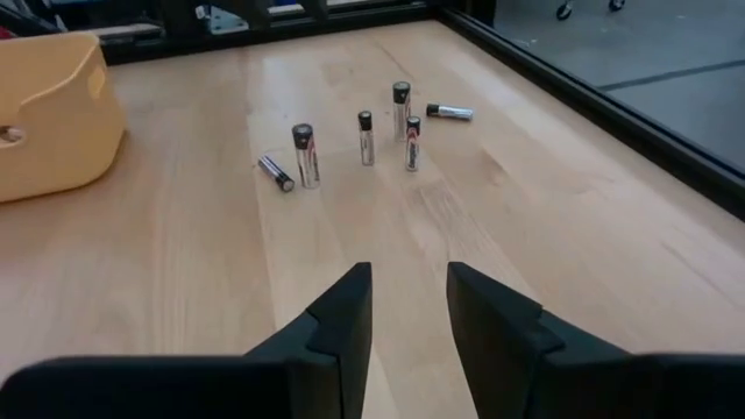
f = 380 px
Scanning sideways across the image, starting from which edge, right or left, would the yellow tray at (61, 109) turn up sooner?
Answer:
left
After a horizontal flip of the picture, which one should I tell a viewer is the rightmost, the silver battery at (440, 111) or the silvery battery at (300, 129)?
Answer:
the silvery battery
Listing them right to left as the camera sees them, which should I name first, the silvery battery at (300, 129) or the silver battery at (440, 111)?
Answer:
the silver battery
From which side should air be blown at the yellow tray at (61, 109) to move it away from the photo's middle, left or right?
Answer:
right
